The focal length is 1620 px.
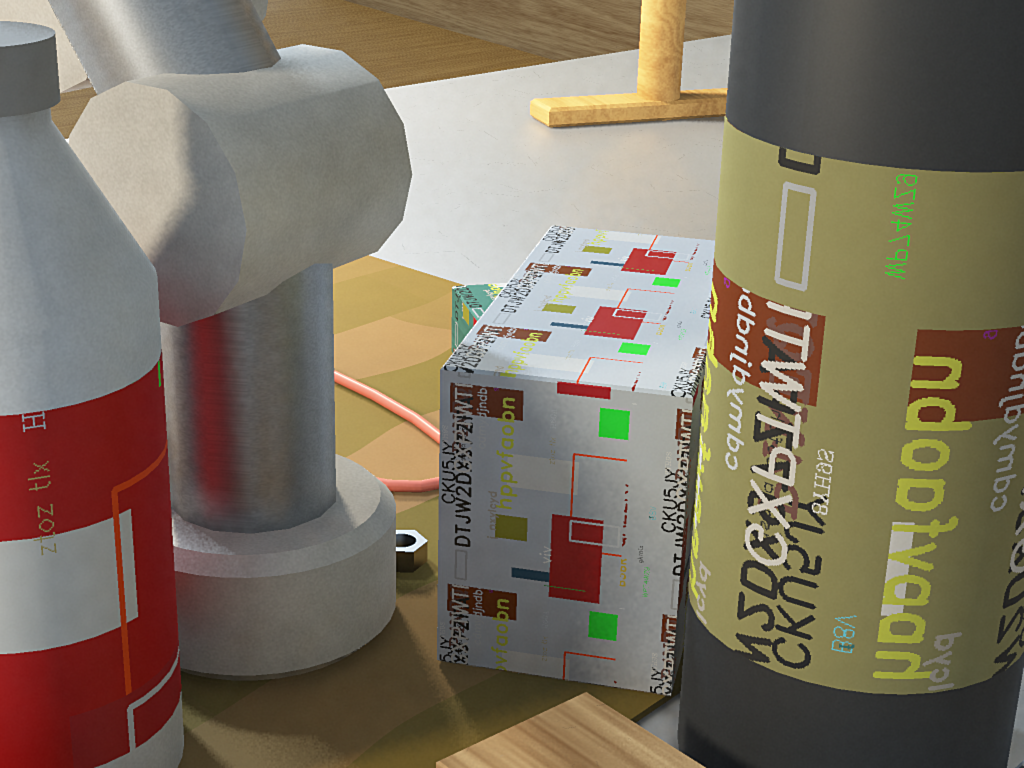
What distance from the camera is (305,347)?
38.8 cm

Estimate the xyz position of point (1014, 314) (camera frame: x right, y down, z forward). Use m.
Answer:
(0.095, -0.013, 0.305)

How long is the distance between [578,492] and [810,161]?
0.372 feet

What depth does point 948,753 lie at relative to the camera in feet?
1.122

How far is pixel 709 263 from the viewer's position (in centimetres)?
46.0

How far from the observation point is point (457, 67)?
430.7 cm

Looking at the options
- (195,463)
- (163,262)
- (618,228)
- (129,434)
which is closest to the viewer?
(129,434)

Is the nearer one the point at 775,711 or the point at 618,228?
the point at 775,711

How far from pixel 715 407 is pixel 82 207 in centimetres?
13.5

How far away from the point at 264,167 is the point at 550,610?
129mm

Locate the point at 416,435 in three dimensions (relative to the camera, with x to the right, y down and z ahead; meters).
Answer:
(-0.032, 0.017, 0.542)

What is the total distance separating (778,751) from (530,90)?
780 mm

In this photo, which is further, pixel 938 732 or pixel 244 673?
pixel 244 673

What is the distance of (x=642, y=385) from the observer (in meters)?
0.373

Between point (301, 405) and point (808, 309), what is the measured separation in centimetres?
13.6

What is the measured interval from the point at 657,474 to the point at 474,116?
65.1 cm

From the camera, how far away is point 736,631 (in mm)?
346

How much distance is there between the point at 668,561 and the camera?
1.263 feet

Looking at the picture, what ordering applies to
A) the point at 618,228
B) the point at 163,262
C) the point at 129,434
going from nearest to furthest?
1. the point at 129,434
2. the point at 163,262
3. the point at 618,228

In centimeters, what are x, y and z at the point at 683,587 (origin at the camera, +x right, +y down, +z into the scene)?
(4.2, 5.0, 39.9)

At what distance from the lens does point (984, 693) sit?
341 mm

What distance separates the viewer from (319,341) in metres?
0.391

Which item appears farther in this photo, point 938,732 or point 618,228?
point 618,228
